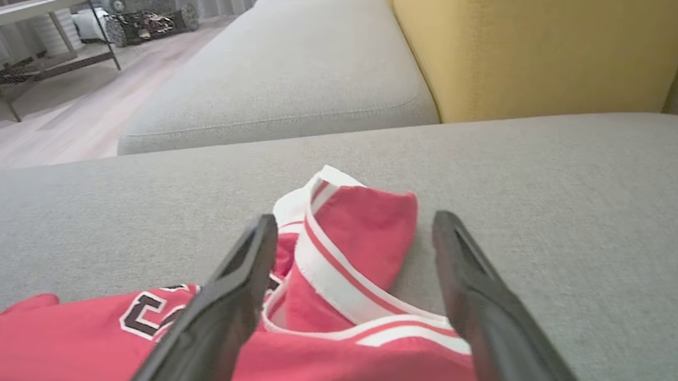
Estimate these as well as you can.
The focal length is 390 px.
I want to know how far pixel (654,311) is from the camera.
Approximately 212 millimetres.
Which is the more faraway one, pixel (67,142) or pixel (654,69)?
Pixel (67,142) is further.
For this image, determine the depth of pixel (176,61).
Estimated at 2398 millimetres.
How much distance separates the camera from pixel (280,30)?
I'd estimate 976 millimetres.
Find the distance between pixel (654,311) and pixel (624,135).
approx 236 millimetres
